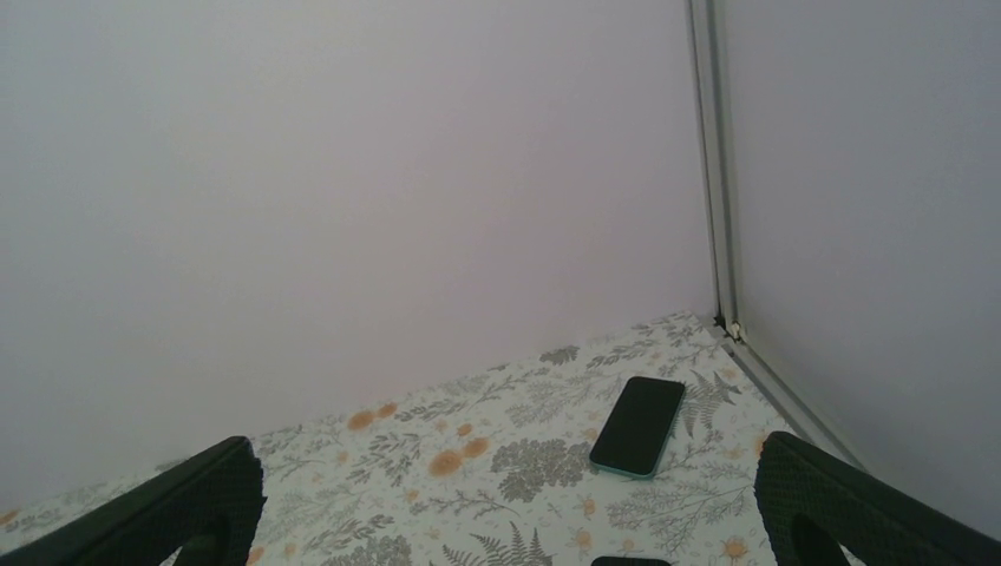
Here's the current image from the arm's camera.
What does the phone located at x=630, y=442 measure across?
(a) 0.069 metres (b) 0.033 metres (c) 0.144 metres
a
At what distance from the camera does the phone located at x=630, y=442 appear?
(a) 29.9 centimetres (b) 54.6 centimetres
b
